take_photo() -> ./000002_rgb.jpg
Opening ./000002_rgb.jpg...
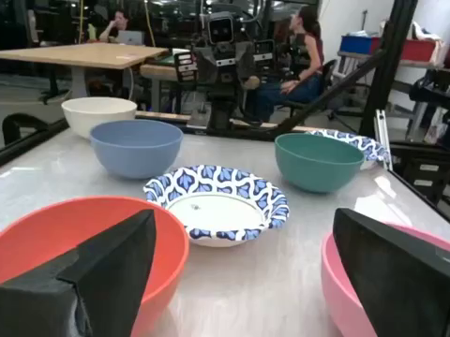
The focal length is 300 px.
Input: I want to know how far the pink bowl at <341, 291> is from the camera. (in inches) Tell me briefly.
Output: It's 8.6 in away.
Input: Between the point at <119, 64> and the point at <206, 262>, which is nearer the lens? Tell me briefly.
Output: The nearer one is the point at <206, 262>.
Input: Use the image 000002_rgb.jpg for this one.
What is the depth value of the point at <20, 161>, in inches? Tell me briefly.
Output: Its depth is about 19.9 in.
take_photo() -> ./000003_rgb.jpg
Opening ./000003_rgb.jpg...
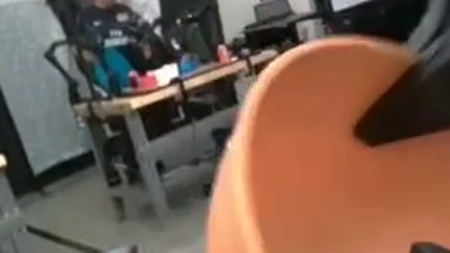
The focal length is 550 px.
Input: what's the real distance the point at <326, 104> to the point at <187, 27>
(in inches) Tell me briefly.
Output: The distance is about 147.1 in.
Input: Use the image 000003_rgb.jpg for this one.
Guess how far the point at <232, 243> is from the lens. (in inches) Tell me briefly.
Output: Close to 5.3 in.
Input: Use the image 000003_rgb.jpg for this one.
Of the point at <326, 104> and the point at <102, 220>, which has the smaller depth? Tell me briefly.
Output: The point at <326, 104>, it seems.
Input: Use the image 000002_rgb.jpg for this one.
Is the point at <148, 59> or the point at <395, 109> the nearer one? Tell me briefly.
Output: The point at <148, 59>, it seems.
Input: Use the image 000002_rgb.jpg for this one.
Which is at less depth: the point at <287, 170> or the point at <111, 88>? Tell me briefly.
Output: The point at <287, 170> is nearer.
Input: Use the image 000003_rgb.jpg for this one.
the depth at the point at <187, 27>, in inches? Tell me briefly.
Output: 152.3 in.
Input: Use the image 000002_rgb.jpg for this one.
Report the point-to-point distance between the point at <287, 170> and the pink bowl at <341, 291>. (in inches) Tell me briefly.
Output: About 10.8 in, straight-line.
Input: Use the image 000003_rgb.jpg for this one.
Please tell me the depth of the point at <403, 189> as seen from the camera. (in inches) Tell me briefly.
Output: The point at <403, 189> sits about 8.7 in away.
